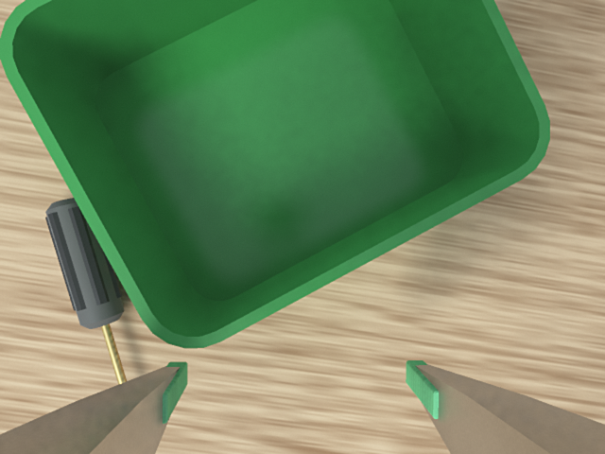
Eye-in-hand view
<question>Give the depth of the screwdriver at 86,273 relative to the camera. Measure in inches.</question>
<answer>6.9</answer>
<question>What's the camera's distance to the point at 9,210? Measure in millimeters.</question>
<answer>192</answer>
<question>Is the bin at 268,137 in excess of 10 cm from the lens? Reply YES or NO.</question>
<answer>YES.</answer>
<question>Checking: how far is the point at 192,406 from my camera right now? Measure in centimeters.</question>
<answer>19.9</answer>
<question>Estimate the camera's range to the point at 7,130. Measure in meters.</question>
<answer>0.191</answer>
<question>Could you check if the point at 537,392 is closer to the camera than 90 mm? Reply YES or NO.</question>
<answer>NO.</answer>
